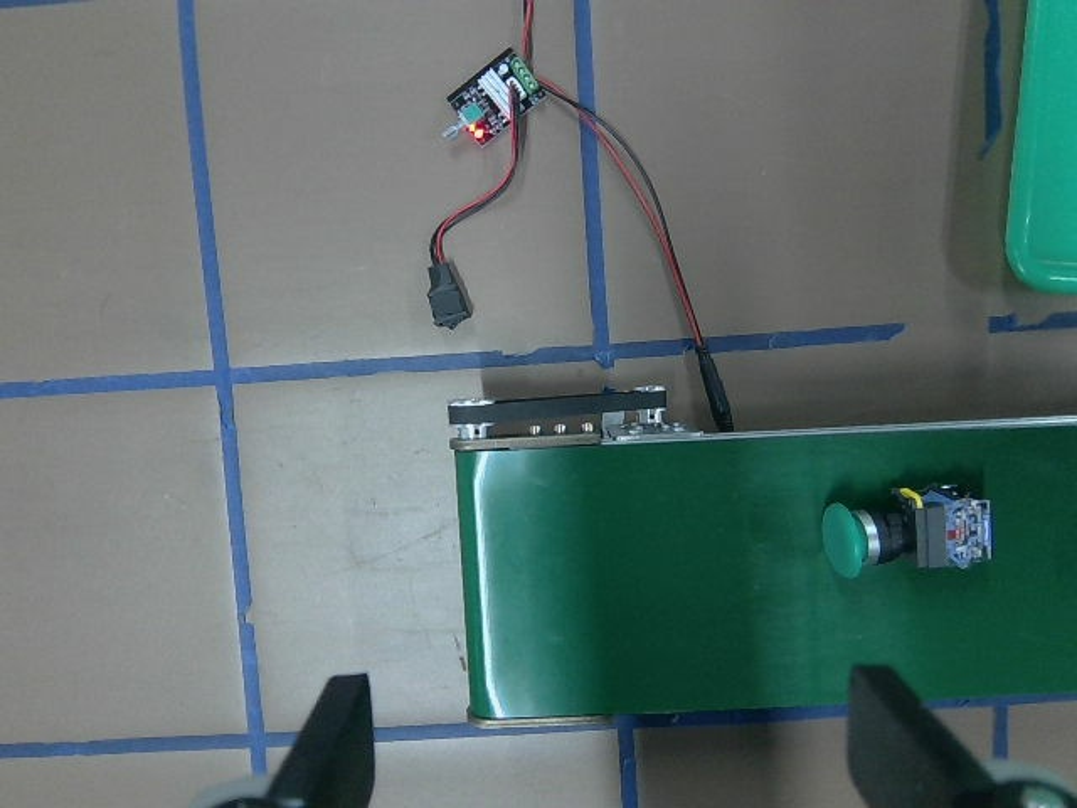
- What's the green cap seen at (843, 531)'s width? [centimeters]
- 2.4 cm
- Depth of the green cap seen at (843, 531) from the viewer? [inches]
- 16.0 in
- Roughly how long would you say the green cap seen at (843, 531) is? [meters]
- 0.038 m
